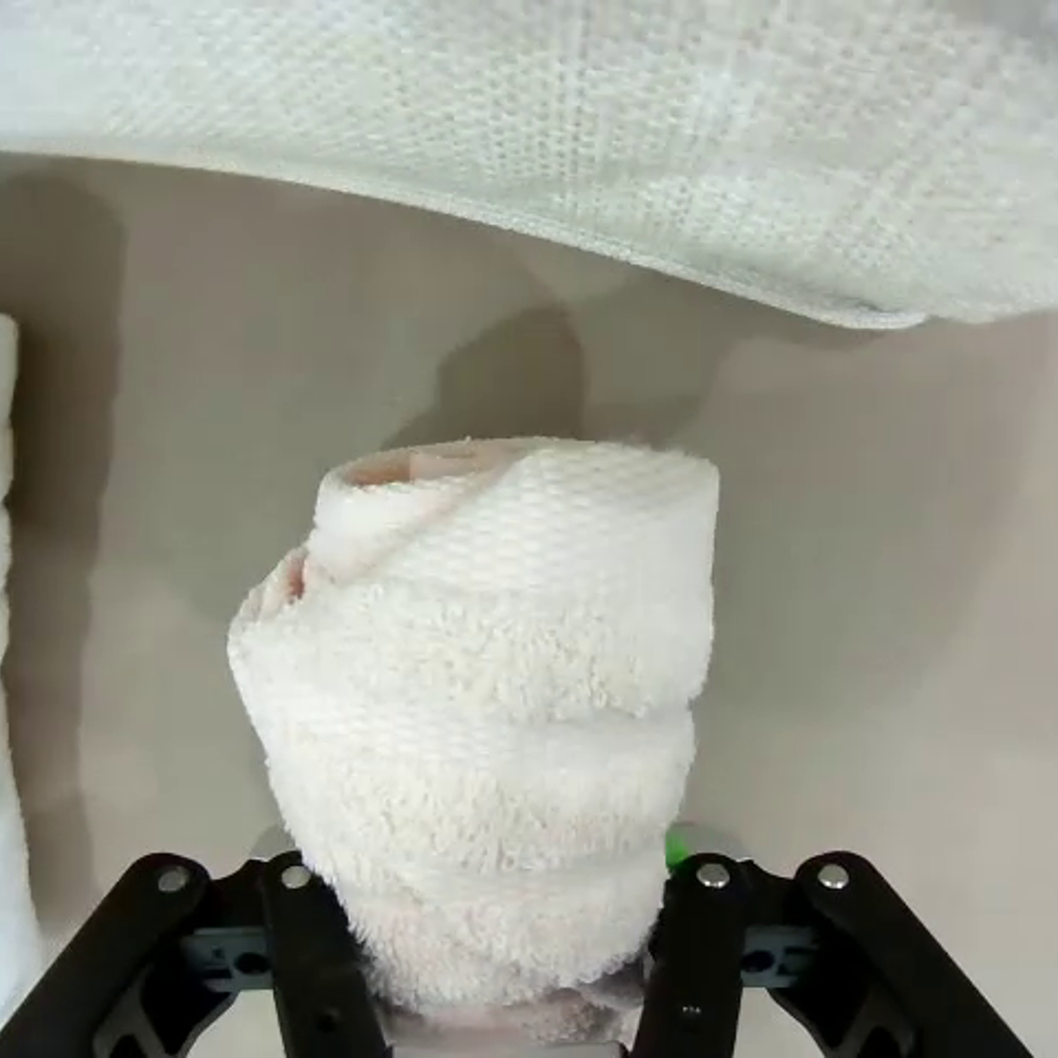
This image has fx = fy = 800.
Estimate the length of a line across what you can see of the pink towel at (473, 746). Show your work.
True size ≈ 5.9 cm
Edge pixels: (259, 739), (693, 754)
Size in the image = sqrt((693 - 259)^2 + (754 - 739)^2) = 434 px
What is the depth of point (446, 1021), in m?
0.097
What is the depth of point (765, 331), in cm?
14.9
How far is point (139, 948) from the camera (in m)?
0.086
